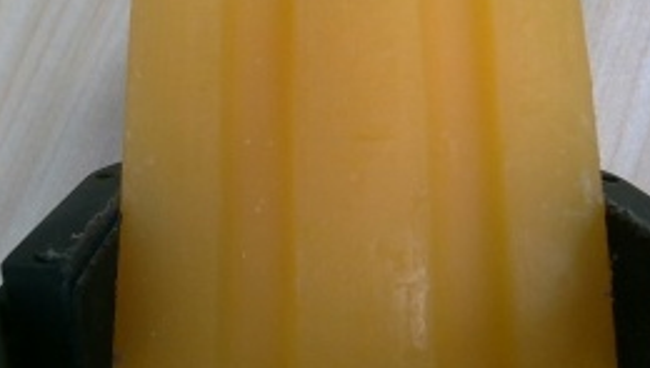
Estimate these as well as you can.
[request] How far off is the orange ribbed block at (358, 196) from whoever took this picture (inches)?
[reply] About 3.0 in from the camera.
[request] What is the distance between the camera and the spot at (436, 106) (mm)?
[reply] 79 mm or so.
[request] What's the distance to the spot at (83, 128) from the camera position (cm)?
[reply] That's 12.7 cm.
